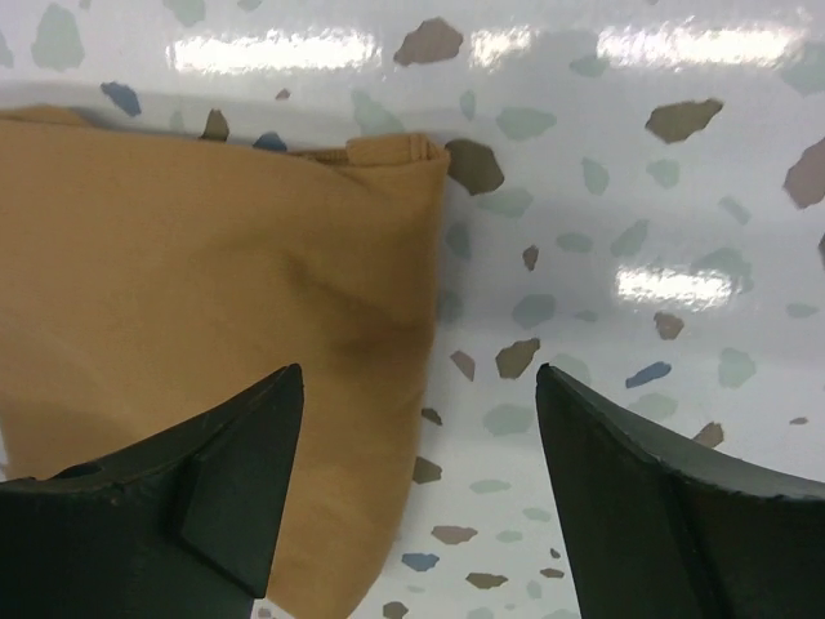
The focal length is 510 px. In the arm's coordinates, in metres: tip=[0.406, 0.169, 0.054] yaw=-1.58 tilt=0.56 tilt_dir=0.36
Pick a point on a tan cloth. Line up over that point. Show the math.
Tan cloth: pixel (173, 270)
Spot straight below the gripper: (437, 340)
Gap right in the picture ≈ -0.080 m
Gap up in the picture ≈ 0.027 m
Picture right, in the arm's axes = (cos(yaw), sin(yaw)) = (cos(-1.58), sin(-1.58)) = (-0.009, -1.000)
Picture up, in the arm's axes = (-sin(yaw), cos(yaw)) = (1.000, -0.009)
Move = gap right × picture right + gap up × picture up = -0.080 × (-0.009, -1.000) + 0.027 × (1.000, -0.009) = (0.028, 0.080) m
New position = tip + move = (0.406, 0.169) + (0.028, 0.080) = (0.434, 0.249) m
Distance to move = √(0.028² + 0.080²) = 0.085 m
Lined up already (within 0.02 m)? 0.085 ≥ 0.02, so no
